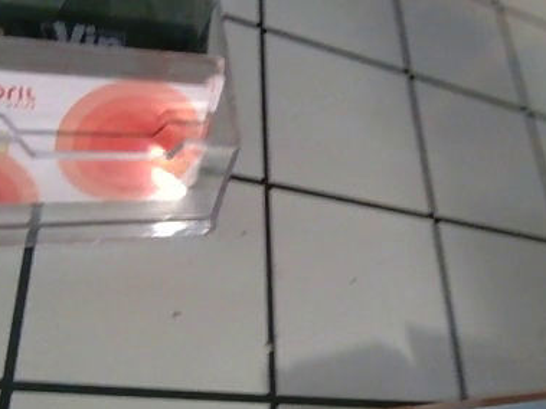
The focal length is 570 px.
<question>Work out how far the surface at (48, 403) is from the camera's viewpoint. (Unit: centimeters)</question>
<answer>roughly 19.1 centimeters</answer>
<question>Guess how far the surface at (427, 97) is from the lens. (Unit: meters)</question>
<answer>roughly 0.355 meters</answer>
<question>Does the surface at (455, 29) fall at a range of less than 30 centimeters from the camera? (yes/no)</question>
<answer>no</answer>
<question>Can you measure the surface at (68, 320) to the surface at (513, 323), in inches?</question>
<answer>roughly 8.9 inches</answer>
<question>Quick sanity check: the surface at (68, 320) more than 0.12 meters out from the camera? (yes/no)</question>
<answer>yes</answer>
